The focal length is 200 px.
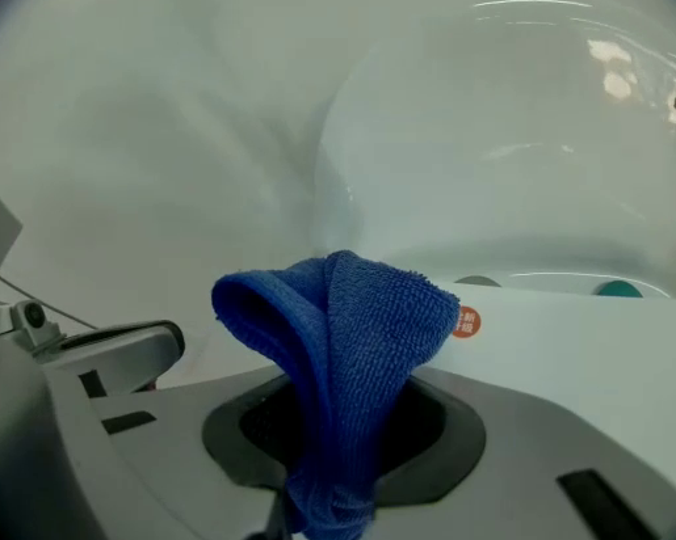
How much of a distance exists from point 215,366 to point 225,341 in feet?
0.225

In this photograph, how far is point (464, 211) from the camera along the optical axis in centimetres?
12.2

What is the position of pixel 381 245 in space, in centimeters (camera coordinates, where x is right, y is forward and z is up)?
(3.4, 15.4, 1.9)

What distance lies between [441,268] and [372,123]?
0.385ft

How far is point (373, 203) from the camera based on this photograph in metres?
0.141

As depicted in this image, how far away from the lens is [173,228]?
1.164ft

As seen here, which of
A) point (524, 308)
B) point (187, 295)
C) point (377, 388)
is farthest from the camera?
point (187, 295)

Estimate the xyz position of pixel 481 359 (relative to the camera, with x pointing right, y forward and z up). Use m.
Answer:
(0.084, 0.095, -0.054)

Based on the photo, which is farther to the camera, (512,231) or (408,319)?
(512,231)

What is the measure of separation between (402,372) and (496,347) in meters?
0.079

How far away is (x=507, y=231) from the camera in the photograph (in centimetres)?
11.5

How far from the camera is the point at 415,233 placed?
0.143 meters

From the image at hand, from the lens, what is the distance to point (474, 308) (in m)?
0.110

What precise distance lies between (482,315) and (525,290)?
3.6 centimetres

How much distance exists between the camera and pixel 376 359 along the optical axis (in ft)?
0.199

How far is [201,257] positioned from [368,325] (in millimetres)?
476

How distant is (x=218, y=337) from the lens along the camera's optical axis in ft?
1.451

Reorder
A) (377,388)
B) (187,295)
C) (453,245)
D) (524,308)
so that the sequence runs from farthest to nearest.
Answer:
1. (187,295)
2. (453,245)
3. (524,308)
4. (377,388)

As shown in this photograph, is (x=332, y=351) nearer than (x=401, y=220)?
Yes

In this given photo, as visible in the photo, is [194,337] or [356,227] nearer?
[356,227]

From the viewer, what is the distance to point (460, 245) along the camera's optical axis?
13.5cm

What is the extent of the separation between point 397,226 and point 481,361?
0.108 metres

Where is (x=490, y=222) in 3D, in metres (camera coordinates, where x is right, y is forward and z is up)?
(0.109, 0.118, 0.034)
